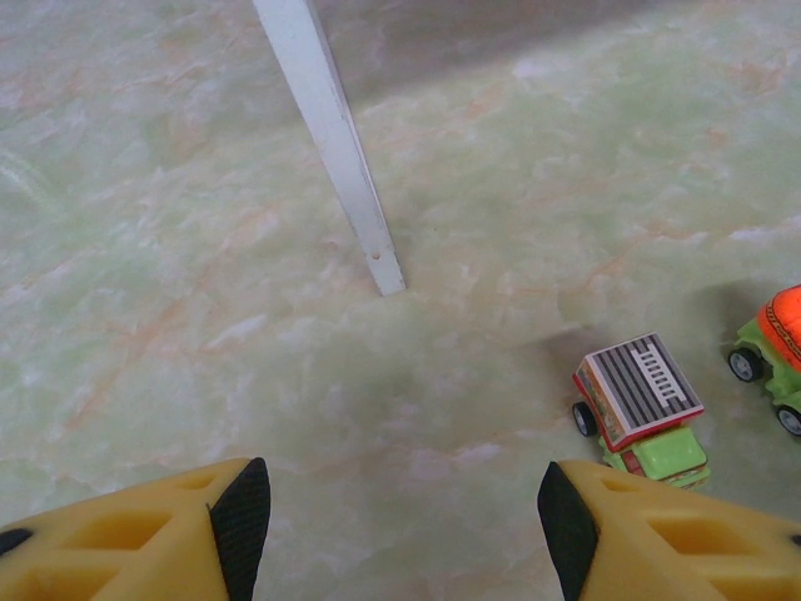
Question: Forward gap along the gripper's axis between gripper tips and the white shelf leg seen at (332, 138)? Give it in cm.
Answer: Roughly 8.2 cm.

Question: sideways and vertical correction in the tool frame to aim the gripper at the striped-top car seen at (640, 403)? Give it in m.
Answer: Go 0.073 m right and 0.031 m down.

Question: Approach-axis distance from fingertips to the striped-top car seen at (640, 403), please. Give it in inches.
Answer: The striped-top car seen at (640, 403): 2.0 in.

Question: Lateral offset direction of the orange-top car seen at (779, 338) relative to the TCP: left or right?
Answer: Should be right.

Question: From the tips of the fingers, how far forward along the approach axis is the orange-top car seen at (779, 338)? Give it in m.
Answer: About 0.071 m.

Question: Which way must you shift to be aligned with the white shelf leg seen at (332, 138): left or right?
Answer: Should be left.

